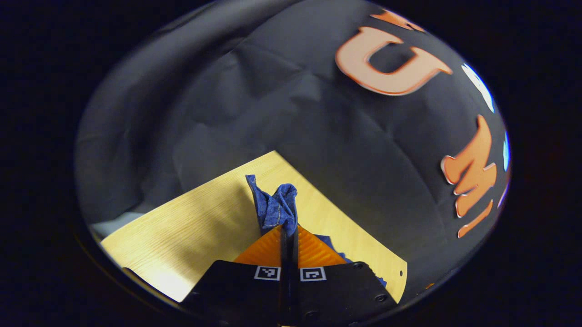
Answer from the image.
| point-to-point distance the wooden counter located at (x=199, y=227)–the spot at pixel (x=211, y=240) (centimeters) | 3.3 |
| sensor-to-wooden counter located at (x=199, y=227) distance (centimeters) | 20.3 |
| distant one of the spot at pixel (x=211, y=240), the spot at pixel (x=298, y=127) | spot at pixel (x=298, y=127) |
| line length the spot at pixel (x=298, y=127) to the spot at pixel (x=215, y=75) (centimeters) | 36.1 |
| the spot at pixel (x=244, y=221) distance from viewpoint (centimeters) | 27.4 |
| camera-to-spot at pixel (x=214, y=210) distance (centimeters) | 25.2 |
